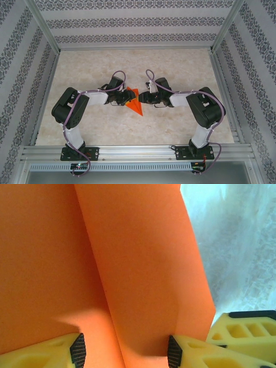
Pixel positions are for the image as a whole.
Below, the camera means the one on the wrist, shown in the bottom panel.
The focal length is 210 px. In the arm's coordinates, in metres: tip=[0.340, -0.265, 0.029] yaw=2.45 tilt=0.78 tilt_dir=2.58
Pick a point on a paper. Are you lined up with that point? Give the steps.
Paper: pixel (133, 262)
Where the gripper would land if lowered straight down: (126, 344)
Error right in the image ≈ -0.001 m
Error up in the image ≈ 0.041 m
Image right, in the arm's axes = (cos(yaw), sin(yaw)) = (cos(2.45), sin(2.45)) = (-0.770, 0.638)
Image up, in the arm's axes = (-sin(yaw), cos(yaw)) = (-0.638, -0.770)
Move = error right × image right + error up × image up = -0.001 × (-0.770, 0.638) + 0.041 × (-0.638, -0.770) = (-0.025, -0.032) m
Target = tip + move = (0.340, -0.265) + (-0.025, -0.032) = (0.315, -0.297) m
Distance to move = √((-0.025)² + (-0.032)²) = 0.041 m
Lined up (within 0.02 m)? 0.041 ≥ 0.02, so no
